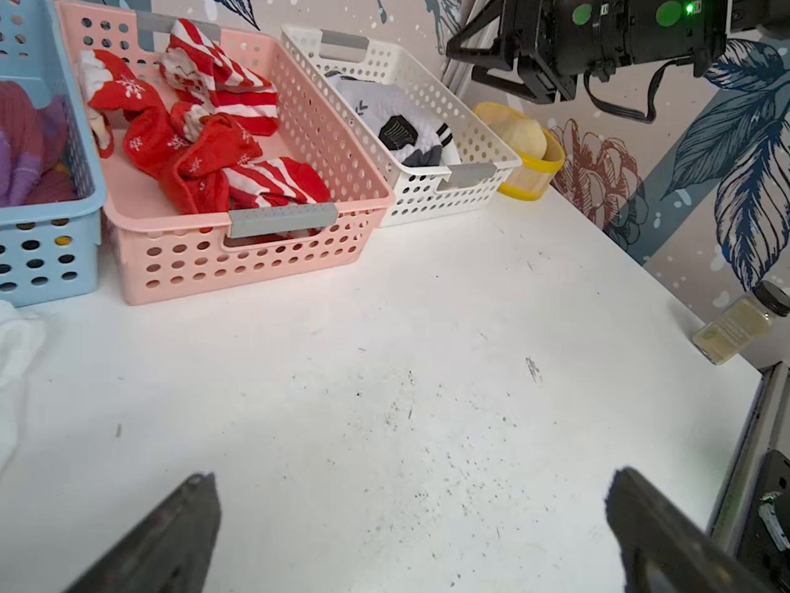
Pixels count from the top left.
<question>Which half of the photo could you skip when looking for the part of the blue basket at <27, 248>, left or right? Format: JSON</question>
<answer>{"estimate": "right"}</answer>
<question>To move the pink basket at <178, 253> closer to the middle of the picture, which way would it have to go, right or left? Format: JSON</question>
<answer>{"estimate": "right"}</answer>
